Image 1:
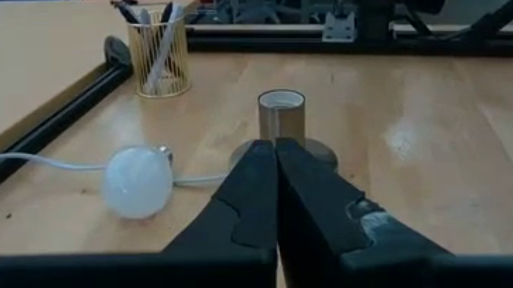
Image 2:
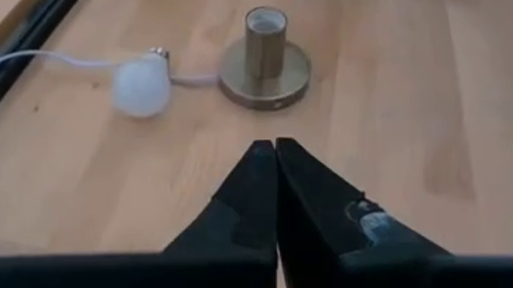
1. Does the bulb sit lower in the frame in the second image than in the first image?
no
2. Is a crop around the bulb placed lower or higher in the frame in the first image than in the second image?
lower
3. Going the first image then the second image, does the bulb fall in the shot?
no
